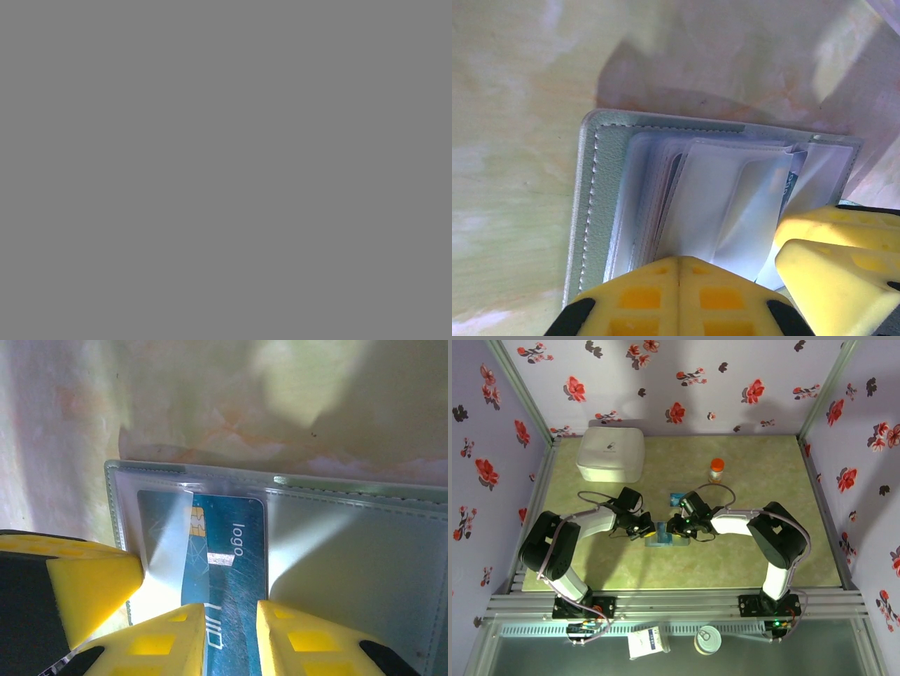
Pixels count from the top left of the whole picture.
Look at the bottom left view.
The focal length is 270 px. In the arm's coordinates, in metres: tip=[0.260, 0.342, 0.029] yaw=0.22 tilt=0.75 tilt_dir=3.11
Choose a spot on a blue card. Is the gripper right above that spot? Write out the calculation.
Blue card: at (231, 550)
Going straight down, the gripper lands at: (251, 599)
Error right in the image ≈ -0.008 m
Error up in the image ≈ 0.017 m
Image right, in the arm's axes = (cos(yaw), sin(yaw)) = (cos(0.22), sin(0.22)) = (0.976, 0.218)
Image up, in the arm's axes = (-sin(yaw), cos(yaw)) = (-0.218, 0.976)
Move = error right × image right + error up × image up = -0.008 × (0.976, 0.218) + 0.017 × (-0.218, 0.976) = (-0.012, 0.015) m
New position = tip + move = (0.260, 0.342) + (-0.012, 0.015) = (0.248, 0.357) m
Distance to move = √((-0.012)² + 0.015²) = 0.019 m
Lined up (within 0.02 m)? 0.019 < 0.02, so yes
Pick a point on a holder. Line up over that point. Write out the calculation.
Holder: at (364, 564)
Going straight down, the gripper lands at: (251, 599)
Error right in the image ≈ 0.036 m
Error up in the image ≈ 0.026 m
Image right, in the arm's axes = (cos(yaw), sin(yaw)) = (cos(0.22), sin(0.22)) = (0.976, 0.218)
Image up, in the arm's axes = (-sin(yaw), cos(yaw)) = (-0.218, 0.976)
Move = error right × image right + error up × image up = 0.036 × (0.976, 0.218) + 0.026 × (-0.218, 0.976) = (0.029, 0.033) m
New position = tip + move = (0.260, 0.342) + (0.029, 0.033) = (0.289, 0.375) m
Distance to move = √(0.029² + 0.033²) = 0.044 m
Lined up before the move (within 0.02 m)? 0.044 ≥ 0.02, so no
